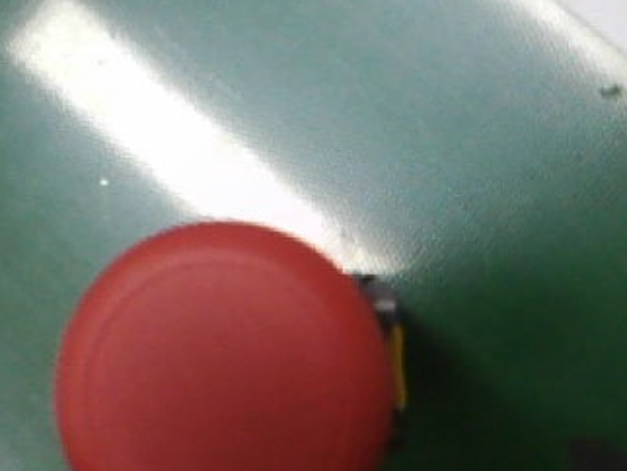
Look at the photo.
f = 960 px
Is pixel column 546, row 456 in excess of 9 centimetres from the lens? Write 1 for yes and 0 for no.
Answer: 1
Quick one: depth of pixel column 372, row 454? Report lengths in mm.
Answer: 96 millimetres
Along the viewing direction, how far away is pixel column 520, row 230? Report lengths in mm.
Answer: 176 millimetres
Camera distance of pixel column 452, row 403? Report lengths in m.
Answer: 0.174 metres
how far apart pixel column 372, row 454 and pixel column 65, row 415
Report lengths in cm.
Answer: 3.2 centimetres
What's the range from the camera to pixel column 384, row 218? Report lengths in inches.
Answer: 7.0 inches
